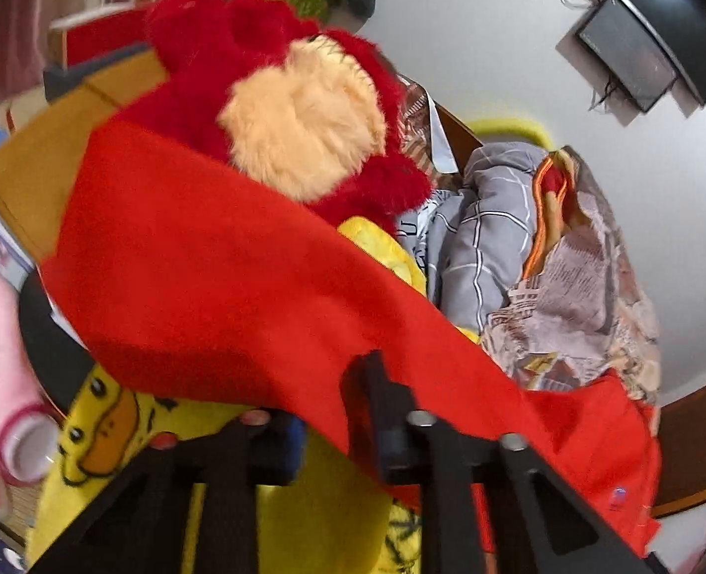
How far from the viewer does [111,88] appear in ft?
0.620

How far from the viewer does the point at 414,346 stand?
132 millimetres

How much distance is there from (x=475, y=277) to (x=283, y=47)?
249 millimetres

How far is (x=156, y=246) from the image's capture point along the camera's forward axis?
0.099m

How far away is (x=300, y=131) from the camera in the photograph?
15.9 cm

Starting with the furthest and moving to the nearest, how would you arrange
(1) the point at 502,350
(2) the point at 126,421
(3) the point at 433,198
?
(3) the point at 433,198 > (1) the point at 502,350 > (2) the point at 126,421

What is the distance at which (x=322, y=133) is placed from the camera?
0.169m

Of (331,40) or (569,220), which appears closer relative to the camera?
(331,40)

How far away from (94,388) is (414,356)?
0.571ft

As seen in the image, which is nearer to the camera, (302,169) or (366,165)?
(302,169)

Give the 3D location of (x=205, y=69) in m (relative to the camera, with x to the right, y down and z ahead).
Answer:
(-0.087, -0.131, 0.133)

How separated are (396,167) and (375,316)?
0.534ft

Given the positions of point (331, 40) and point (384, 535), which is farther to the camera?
point (331, 40)

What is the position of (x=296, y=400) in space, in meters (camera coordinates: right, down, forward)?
(-0.017, 0.036, 0.090)

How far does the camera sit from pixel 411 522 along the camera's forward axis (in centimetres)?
9.5

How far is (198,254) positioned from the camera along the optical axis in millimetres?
107

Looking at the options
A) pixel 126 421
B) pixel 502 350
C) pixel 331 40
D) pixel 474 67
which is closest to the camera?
pixel 126 421

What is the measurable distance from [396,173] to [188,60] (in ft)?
0.609

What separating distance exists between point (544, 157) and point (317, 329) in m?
0.471

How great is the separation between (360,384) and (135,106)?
0.585 ft

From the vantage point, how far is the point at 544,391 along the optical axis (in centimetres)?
26.9

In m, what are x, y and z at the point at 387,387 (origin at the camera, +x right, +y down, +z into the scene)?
(0.011, 0.032, 0.095)

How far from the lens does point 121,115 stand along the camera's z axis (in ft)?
0.351
